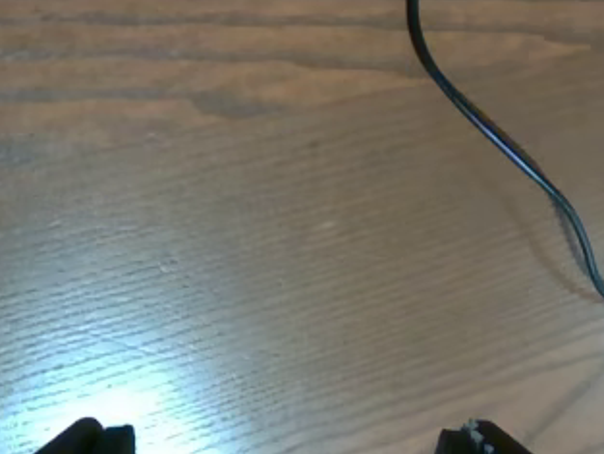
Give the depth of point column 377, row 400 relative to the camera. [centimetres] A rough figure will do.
around 31 centimetres

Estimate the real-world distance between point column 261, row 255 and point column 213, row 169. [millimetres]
around 43 millimetres

